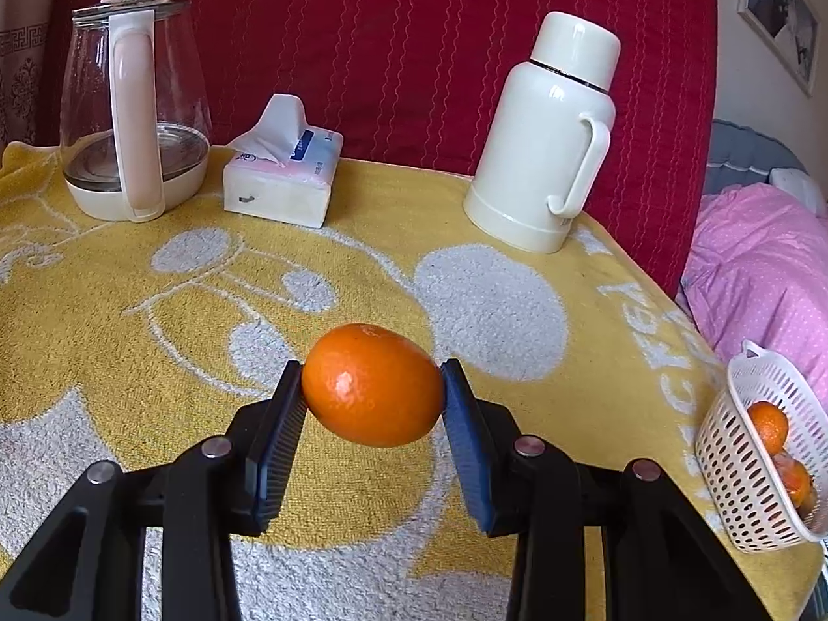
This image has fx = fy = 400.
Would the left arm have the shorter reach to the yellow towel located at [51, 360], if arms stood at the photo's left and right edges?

yes

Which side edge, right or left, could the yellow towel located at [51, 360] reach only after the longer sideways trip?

right

